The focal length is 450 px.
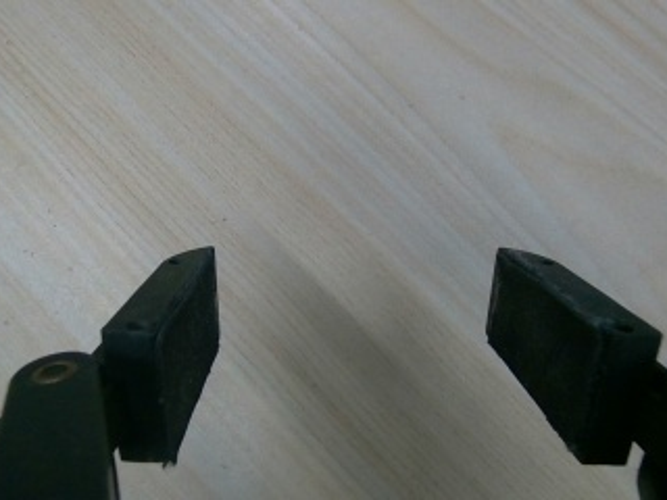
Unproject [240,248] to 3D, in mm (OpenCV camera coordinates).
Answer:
(-27, 0, 133)

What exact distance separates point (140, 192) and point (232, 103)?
39mm

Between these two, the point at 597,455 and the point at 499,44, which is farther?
the point at 499,44

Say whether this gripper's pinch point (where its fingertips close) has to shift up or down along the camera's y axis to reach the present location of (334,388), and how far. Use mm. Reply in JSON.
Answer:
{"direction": "down", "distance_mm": 33}

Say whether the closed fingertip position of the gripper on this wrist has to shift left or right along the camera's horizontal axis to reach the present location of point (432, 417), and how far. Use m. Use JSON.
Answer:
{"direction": "right", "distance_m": 0.024}

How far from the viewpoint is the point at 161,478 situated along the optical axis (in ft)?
0.407

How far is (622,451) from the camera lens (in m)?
0.074

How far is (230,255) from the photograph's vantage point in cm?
13.2

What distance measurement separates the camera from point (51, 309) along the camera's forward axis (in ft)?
0.421

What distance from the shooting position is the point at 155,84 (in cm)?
13.8

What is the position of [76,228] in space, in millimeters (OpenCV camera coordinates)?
(-77, -7, 131)

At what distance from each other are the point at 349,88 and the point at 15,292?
0.117 metres

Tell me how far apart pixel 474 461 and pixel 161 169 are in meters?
0.124

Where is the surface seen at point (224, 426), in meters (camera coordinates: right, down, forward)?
(-0.031, 0.050, 0.127)

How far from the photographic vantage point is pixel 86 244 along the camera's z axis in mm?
131

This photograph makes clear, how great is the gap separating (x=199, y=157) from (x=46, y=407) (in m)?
0.094

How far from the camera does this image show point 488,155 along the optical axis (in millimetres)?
139

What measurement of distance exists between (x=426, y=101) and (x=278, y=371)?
0.304 feet

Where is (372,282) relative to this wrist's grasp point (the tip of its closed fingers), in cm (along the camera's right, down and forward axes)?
(0.7, 0.3, 2.0)

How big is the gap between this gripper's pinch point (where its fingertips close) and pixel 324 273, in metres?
0.021

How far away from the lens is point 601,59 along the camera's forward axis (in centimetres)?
14.4

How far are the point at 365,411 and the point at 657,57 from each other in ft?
0.464

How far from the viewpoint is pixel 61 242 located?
131mm

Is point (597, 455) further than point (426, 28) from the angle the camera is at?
No
